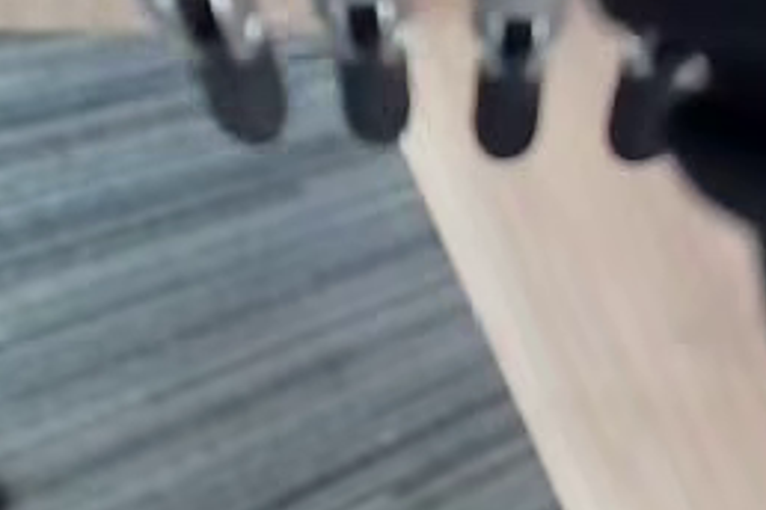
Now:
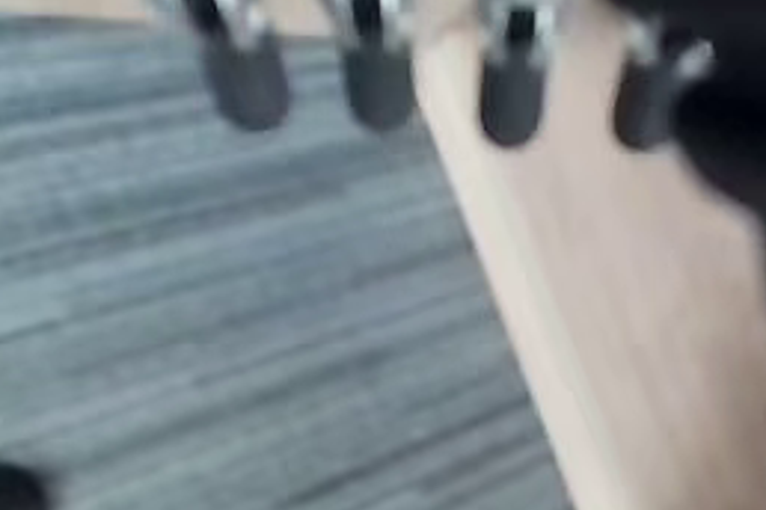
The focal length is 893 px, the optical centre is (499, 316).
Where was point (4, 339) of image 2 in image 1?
out of view
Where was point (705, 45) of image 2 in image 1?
on the gripper
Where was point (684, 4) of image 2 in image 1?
on the gripper
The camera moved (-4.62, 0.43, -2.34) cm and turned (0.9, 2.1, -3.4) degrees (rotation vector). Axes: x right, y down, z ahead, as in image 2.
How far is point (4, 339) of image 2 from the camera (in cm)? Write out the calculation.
In image 1: out of view, so can't triangulate
Estimated depth ≈ 52.7 cm
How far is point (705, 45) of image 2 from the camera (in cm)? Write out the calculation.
In image 1: it moves with the camera, so can't triangulate
Estimated depth ≈ 5.6 cm
